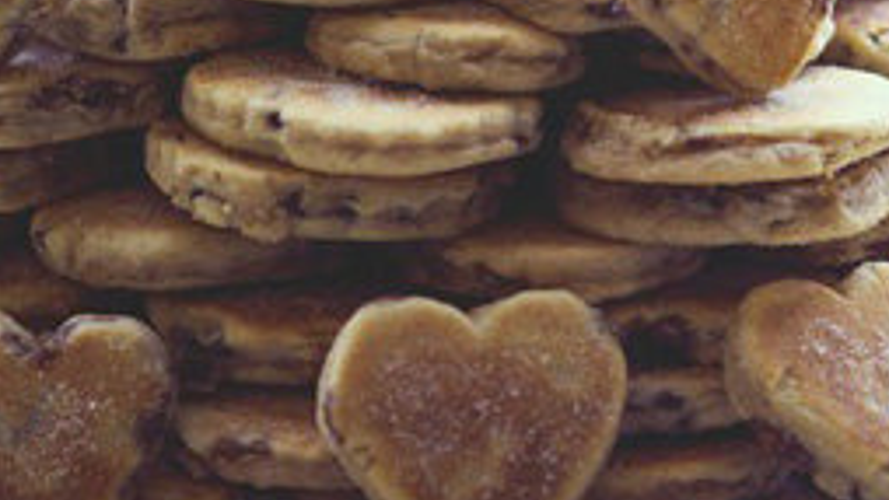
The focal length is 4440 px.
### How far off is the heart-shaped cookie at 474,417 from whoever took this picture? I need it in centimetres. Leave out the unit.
74.5

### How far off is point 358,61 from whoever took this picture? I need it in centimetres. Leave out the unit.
75.1

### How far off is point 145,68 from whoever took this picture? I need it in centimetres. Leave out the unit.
77.1

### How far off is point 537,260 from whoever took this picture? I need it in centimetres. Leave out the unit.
75.3

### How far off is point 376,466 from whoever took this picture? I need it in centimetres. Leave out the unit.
73.6

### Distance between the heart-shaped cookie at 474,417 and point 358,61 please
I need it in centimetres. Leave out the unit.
6.3

